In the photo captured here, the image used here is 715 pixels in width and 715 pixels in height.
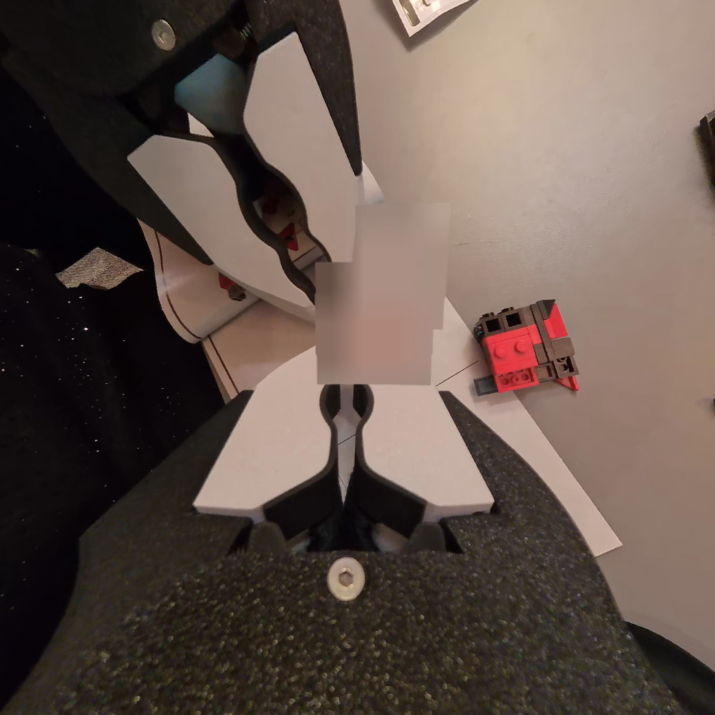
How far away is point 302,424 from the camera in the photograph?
0.272 ft

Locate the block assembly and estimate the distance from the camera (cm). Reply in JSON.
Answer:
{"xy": [525, 347], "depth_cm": 12.7}

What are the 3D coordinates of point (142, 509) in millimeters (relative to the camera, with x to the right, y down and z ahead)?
(-43, 30, 62)

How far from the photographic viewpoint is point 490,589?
0.160ft

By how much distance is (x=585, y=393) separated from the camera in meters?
0.137

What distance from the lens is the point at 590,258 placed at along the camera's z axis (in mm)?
141

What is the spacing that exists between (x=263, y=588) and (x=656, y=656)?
0.155 meters

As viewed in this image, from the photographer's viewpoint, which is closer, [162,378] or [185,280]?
[185,280]

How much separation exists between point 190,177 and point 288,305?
56 mm

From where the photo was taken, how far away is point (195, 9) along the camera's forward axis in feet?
0.274

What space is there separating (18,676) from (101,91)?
25.7 centimetres

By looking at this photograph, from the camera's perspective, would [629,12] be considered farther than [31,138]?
No

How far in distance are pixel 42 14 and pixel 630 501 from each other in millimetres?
246

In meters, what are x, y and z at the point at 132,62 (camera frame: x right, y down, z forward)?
(-0.063, -0.082, 0.087)

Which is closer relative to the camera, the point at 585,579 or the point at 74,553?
the point at 585,579

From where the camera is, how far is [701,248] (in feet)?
0.431

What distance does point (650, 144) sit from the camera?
139mm

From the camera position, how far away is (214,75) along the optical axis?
109 mm
